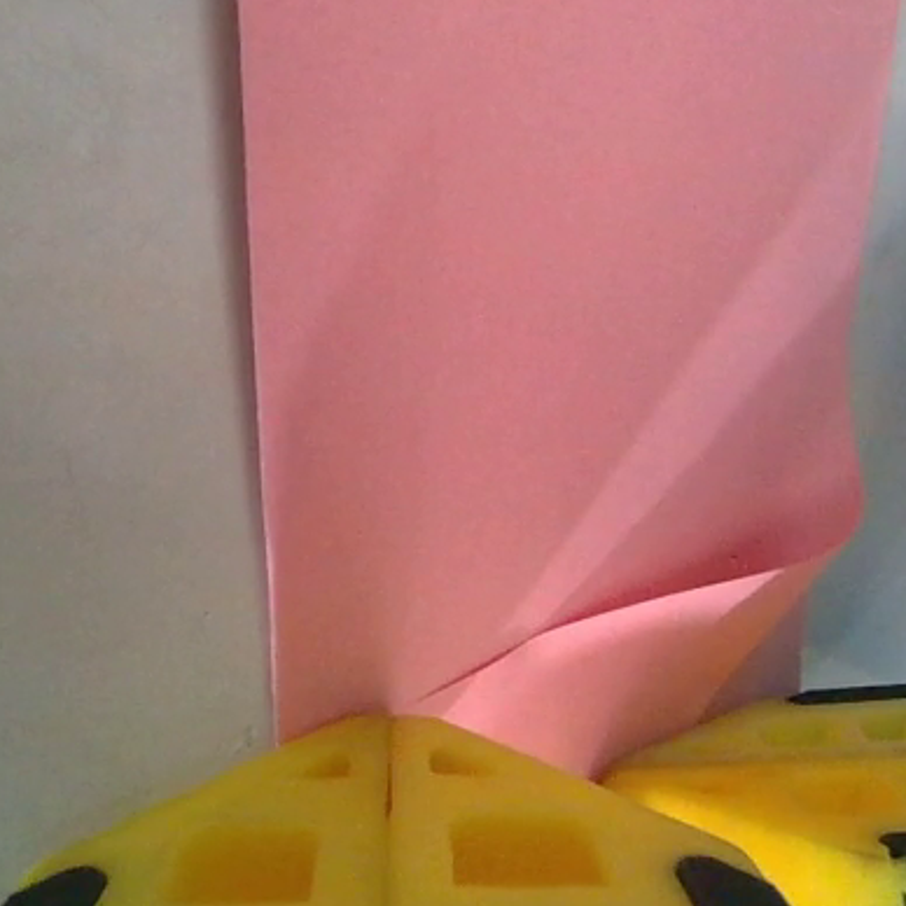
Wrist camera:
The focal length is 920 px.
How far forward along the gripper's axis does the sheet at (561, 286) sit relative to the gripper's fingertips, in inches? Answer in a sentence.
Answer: The fingertips would draw level with the sheet at (561, 286) after a forward move of 0.8 in.
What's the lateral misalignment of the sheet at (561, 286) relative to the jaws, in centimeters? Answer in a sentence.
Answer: The left-right offset of the sheet at (561, 286) with respect to the end effector is 1.7 cm right.
